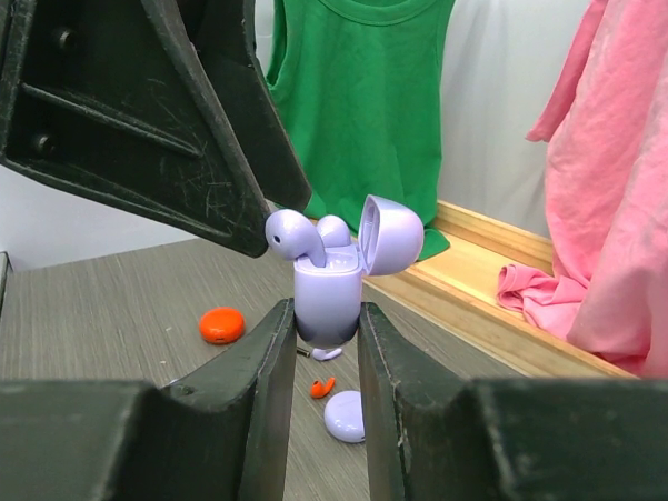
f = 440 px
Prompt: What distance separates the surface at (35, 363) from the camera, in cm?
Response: 43.7 cm

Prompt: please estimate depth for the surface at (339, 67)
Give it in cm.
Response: 61.0 cm

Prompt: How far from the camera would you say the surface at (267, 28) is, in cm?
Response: 66.9 cm

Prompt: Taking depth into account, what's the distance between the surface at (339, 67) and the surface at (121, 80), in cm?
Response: 53.2 cm

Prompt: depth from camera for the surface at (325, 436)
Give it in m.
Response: 0.374 m

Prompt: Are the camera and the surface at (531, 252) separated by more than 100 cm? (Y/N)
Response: N

